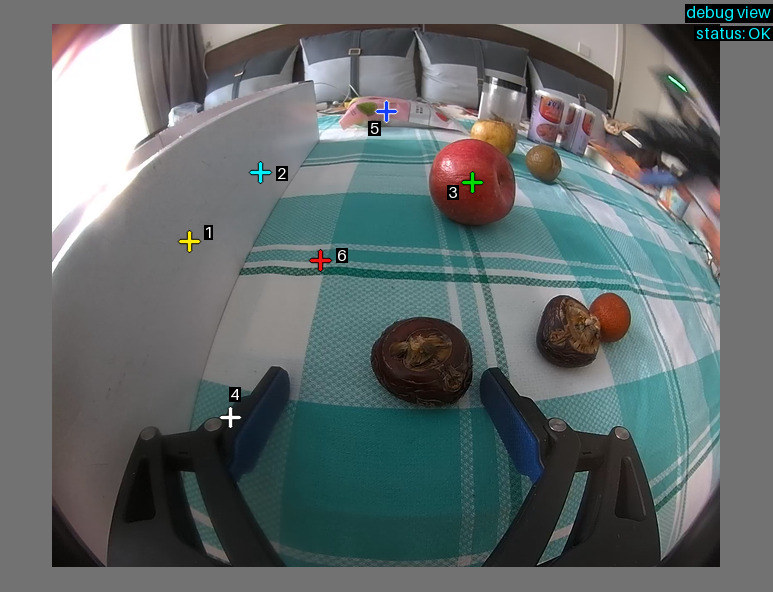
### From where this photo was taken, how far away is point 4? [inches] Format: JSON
{"answer_in": 2.8}

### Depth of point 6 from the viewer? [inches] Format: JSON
{"answer_in": 6.4}

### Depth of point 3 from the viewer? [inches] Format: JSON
{"answer_in": 5.9}

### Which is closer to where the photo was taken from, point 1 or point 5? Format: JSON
{"answer": "point 1"}

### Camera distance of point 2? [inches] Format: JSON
{"answer_in": 6.8}

